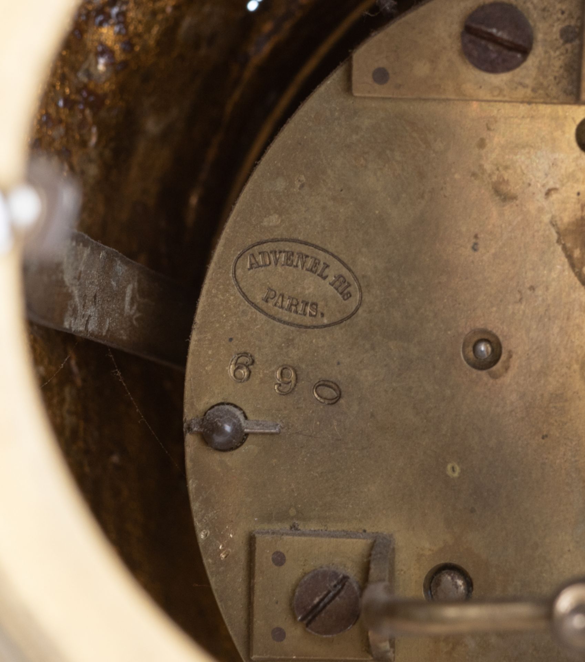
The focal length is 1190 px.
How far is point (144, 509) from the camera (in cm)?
14.0
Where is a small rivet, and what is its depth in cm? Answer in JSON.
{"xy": [224, 428], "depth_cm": 11.8}
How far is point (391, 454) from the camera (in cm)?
12.0
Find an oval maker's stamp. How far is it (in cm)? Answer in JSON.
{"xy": [296, 282], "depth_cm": 11.9}
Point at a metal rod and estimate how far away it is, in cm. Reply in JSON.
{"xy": [449, 615], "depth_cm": 9.5}
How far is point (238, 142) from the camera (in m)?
0.15
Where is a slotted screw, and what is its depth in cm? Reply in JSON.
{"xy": [327, 602], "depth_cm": 11.6}
